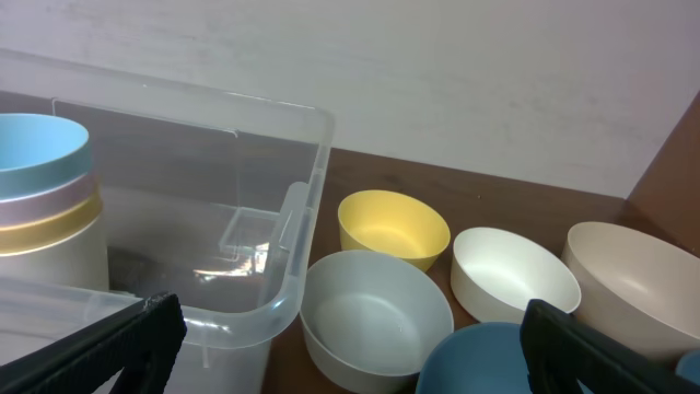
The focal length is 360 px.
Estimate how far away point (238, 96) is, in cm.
33.7
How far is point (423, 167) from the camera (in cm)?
59.2
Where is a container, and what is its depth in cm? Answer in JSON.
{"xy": [212, 154], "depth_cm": 36.2}
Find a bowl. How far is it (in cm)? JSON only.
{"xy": [377, 322], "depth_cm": 30.3}
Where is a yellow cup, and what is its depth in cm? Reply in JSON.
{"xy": [392, 226], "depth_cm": 42.1}
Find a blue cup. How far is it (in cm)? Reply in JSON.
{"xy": [45, 141], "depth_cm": 21.9}
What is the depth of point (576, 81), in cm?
54.1
